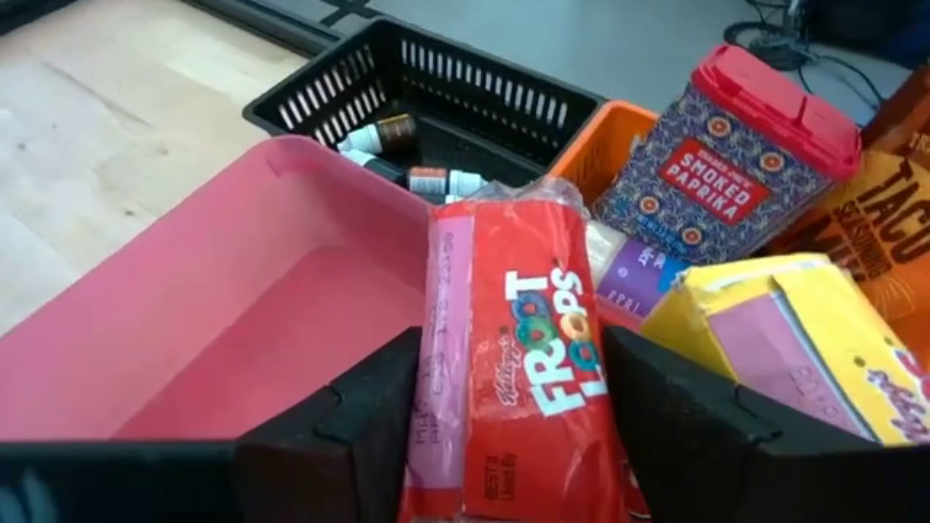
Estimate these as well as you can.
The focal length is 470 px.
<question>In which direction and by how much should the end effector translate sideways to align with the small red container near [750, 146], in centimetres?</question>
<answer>Right: 9.1 centimetres</answer>
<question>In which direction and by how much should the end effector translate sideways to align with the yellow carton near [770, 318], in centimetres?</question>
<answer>Right: 4.6 centimetres</answer>
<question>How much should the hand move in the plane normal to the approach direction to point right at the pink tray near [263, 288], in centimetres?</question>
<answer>Left: 11.6 centimetres; down: 4.2 centimetres</answer>
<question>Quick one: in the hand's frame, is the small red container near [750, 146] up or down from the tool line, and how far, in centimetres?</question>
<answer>Up: 3.6 centimetres</answer>
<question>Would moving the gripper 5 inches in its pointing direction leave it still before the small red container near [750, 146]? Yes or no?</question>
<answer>No</answer>
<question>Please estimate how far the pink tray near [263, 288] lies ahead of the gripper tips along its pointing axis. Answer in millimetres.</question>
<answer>~126 millimetres</answer>
